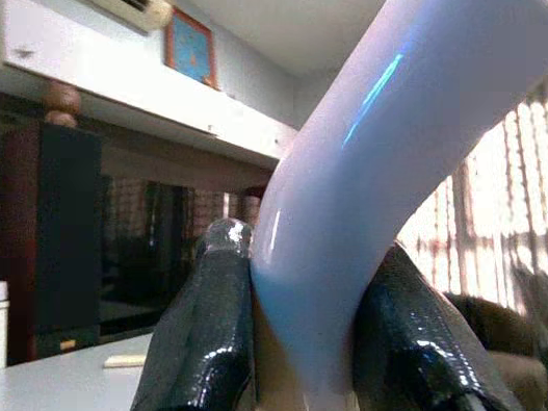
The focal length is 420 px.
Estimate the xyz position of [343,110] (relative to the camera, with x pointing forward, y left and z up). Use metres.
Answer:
(0.063, -0.010, 0.014)

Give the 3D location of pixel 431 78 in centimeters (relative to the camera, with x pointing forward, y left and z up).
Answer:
(6.0, -2.2, 1.8)

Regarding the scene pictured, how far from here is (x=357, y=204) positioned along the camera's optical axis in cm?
6.3

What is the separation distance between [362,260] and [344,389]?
0.025 m

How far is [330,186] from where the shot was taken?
6.2cm

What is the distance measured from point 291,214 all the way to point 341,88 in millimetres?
21

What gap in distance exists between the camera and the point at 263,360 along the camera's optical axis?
72mm

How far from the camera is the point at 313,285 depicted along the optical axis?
66 millimetres

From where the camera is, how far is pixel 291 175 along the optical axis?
66 mm

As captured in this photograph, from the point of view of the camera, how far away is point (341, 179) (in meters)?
0.062

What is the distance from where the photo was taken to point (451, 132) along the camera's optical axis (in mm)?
62

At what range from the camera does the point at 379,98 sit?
2.40 inches

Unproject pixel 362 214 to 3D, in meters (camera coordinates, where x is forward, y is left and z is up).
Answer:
(0.063, -0.013, -0.001)

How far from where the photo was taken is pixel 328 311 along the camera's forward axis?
6.7 cm

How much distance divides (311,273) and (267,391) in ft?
0.081

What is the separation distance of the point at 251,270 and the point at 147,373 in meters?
0.023
